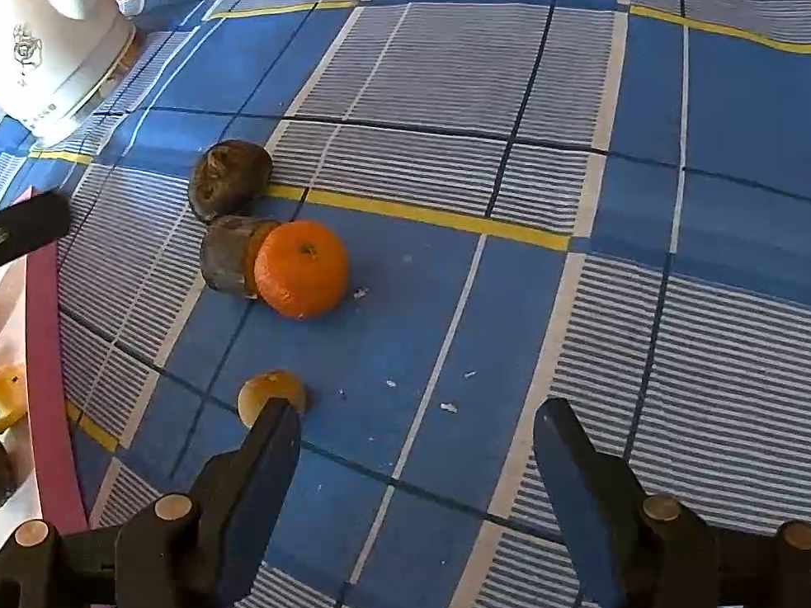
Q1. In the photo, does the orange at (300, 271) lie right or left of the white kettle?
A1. Right

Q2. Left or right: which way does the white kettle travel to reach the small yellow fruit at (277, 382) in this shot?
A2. Right

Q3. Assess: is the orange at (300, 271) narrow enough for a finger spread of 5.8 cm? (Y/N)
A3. Y

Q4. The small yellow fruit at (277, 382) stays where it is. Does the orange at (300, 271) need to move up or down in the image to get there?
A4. Down

